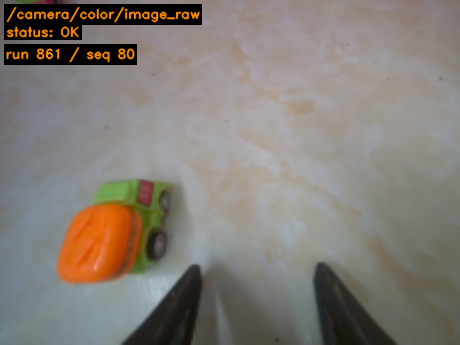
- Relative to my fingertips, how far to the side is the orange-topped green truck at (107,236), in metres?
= 0.065 left
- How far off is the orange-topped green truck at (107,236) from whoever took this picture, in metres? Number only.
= 0.084
